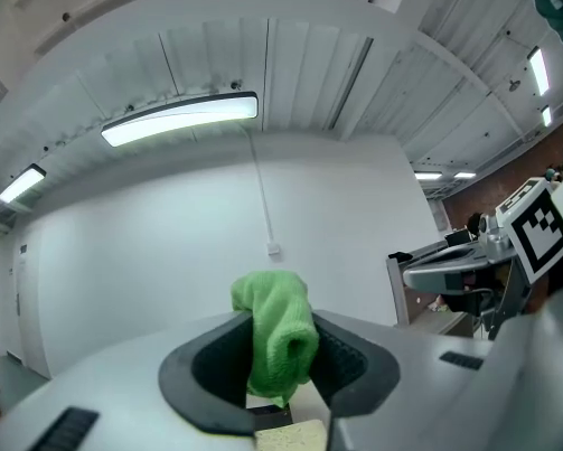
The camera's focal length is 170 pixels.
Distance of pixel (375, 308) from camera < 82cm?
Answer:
no
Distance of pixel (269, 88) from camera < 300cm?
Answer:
yes
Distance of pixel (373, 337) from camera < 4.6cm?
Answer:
no
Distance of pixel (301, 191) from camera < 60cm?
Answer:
no
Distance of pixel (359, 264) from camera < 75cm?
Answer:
no
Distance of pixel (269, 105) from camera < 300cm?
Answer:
yes
